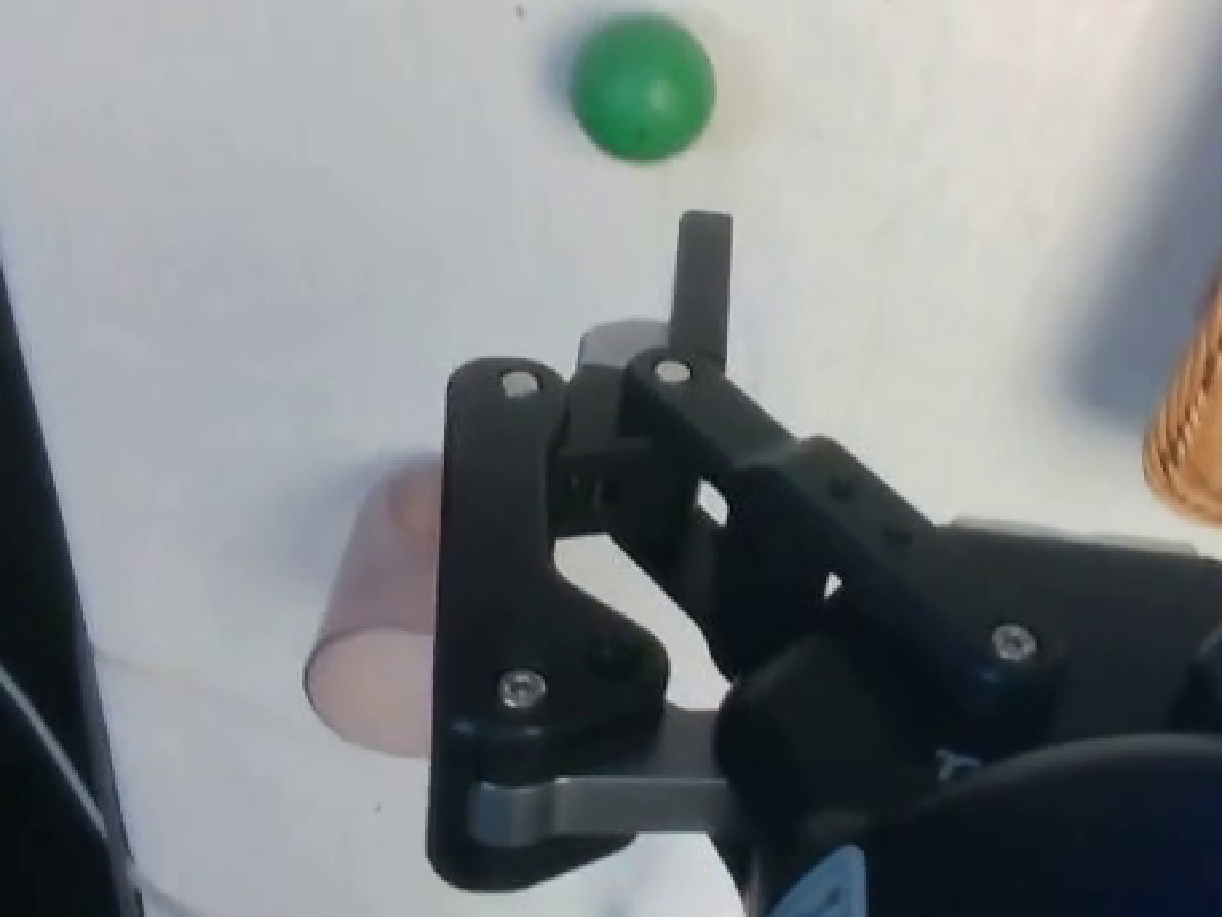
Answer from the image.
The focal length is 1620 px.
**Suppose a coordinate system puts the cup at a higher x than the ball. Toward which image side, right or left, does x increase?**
left

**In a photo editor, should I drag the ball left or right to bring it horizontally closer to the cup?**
left

